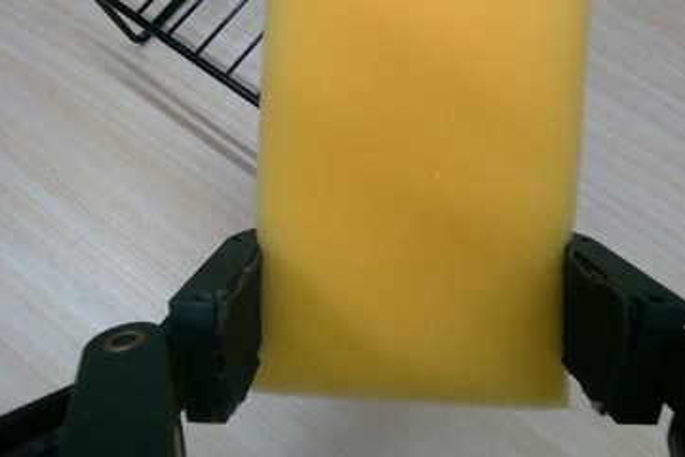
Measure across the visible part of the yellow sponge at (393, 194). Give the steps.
Physical size ≈ 6.8 cm
Opposite edges: (259, 187), (572, 204)
Size in the image = √((572 - 259)² + (204 - 187)²) = 313 px
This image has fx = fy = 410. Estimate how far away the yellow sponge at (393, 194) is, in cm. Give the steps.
Distance = focal length · physical size / size in the image = 410 · 6.8 / 313 = 8.9 cm
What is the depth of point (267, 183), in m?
0.091
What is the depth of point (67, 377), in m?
0.188
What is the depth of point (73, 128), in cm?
21.2
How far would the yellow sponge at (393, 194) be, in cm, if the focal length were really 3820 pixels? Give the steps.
Distance = focal length · physical size / size in the image = 3820 · 6.8 / 313 = 83.0 cm
